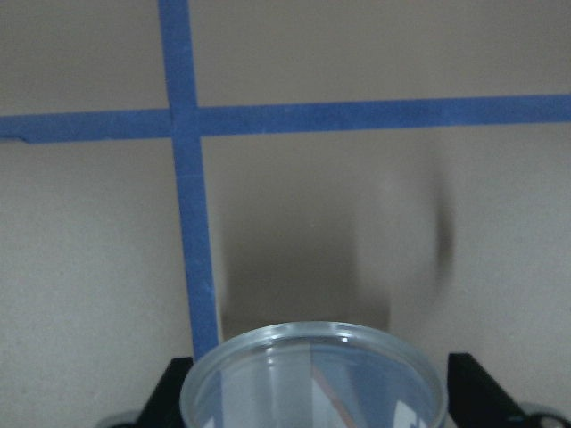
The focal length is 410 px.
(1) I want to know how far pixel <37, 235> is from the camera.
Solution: 153 millimeters or so.
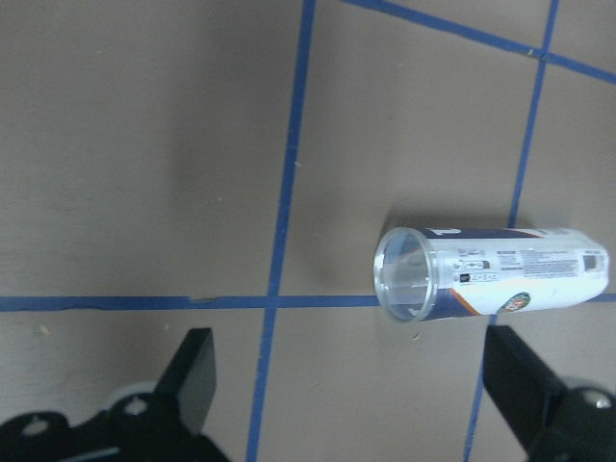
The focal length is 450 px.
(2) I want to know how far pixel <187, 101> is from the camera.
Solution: 304 millimeters or so.
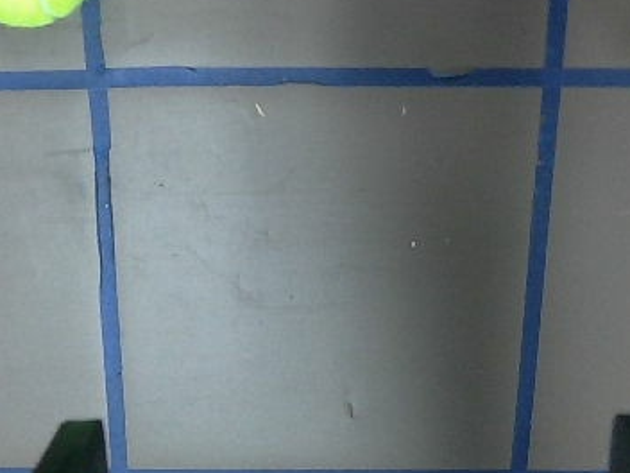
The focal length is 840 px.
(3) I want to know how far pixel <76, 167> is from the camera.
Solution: 444 millimeters or so.
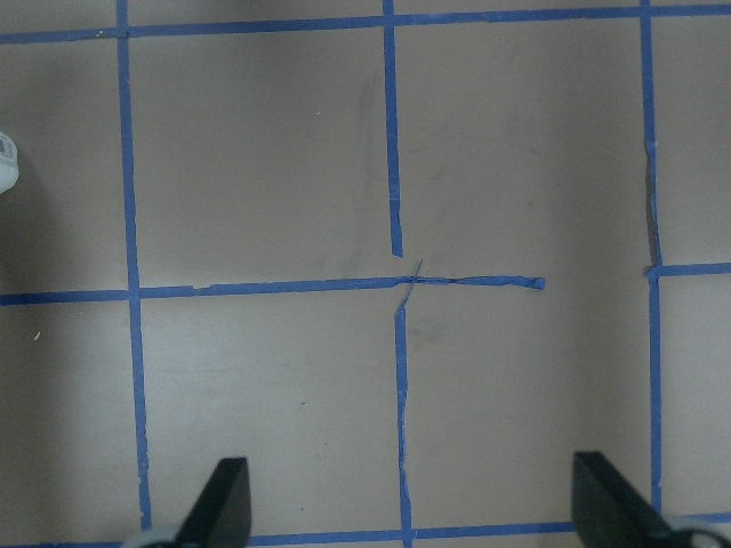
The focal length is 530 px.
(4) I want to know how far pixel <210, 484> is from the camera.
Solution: 129 millimeters or so.
